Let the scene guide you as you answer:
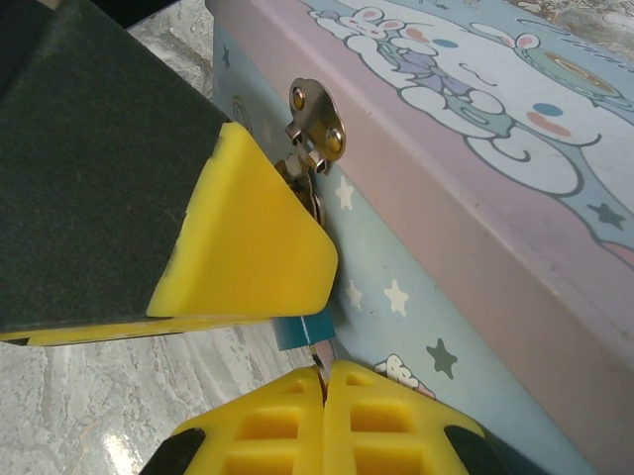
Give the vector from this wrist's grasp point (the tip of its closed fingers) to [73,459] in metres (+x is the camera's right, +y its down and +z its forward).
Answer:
(-0.108, 0.061, 0.073)

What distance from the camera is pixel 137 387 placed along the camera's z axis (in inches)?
6.99

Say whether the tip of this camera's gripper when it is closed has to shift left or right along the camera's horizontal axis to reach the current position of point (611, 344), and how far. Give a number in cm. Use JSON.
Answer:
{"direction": "right", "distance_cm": 3.1}

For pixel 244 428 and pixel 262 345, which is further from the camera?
pixel 262 345

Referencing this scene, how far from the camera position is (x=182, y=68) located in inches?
11.77

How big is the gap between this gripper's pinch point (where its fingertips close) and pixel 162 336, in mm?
123

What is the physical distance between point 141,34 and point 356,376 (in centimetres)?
36.9

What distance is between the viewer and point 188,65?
11.79 inches

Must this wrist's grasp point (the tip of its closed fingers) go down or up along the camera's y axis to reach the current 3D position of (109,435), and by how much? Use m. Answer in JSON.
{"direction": "down", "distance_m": 0.052}

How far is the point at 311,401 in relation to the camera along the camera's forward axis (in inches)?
2.87

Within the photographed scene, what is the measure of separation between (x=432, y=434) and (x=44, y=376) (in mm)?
204

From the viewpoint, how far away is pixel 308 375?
8.4 centimetres

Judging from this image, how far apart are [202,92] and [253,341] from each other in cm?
19.0

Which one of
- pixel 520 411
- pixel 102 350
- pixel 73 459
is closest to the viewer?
pixel 520 411

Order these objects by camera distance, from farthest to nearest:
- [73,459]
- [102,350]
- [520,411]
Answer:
[102,350]
[73,459]
[520,411]

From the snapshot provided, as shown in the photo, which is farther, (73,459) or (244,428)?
(73,459)

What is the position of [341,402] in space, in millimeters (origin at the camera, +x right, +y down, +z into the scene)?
(4, 31, 71)

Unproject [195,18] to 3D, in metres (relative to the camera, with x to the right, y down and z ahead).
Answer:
(-0.108, -0.191, 0.335)

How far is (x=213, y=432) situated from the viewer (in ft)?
0.207

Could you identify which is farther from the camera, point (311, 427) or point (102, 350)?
point (102, 350)

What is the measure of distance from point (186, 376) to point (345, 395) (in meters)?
0.126

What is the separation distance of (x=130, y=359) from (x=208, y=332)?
0.041m

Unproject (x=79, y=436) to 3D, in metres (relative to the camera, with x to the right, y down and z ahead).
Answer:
(-0.107, 0.090, 0.171)

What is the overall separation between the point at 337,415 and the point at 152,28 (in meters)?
0.380

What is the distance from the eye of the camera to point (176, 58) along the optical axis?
308 millimetres

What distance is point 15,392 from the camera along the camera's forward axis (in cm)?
18.8

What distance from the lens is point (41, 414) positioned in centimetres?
18.0
